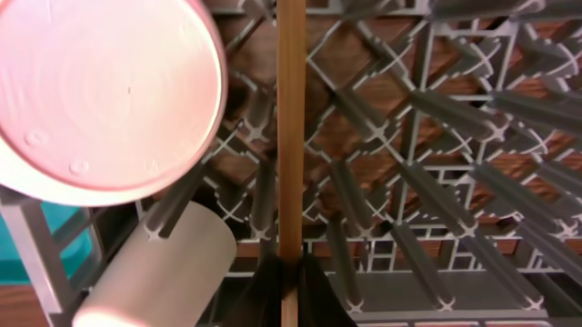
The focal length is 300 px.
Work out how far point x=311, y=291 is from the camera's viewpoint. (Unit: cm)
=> 6.9 centimetres.
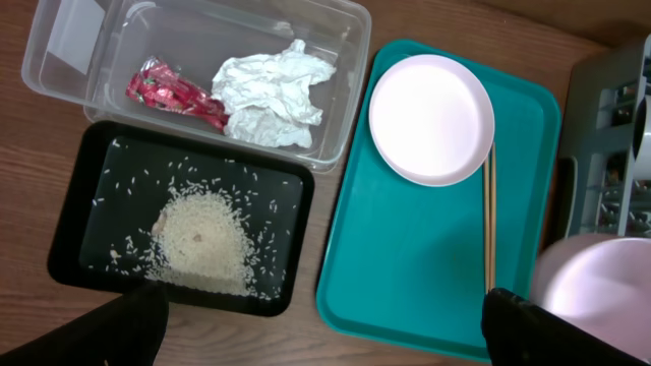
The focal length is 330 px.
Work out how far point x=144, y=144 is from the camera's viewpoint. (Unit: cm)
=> 41.3 centimetres.
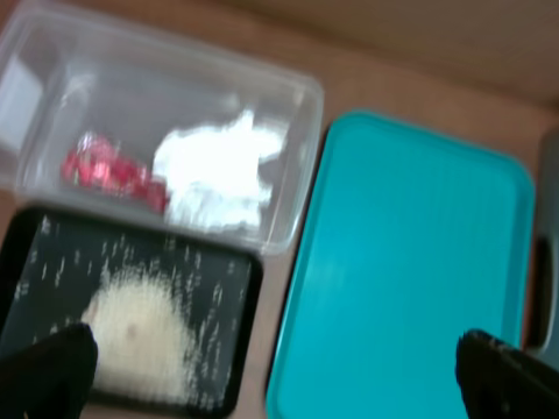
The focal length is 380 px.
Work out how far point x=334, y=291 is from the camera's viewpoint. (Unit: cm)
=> 46.8 centimetres.
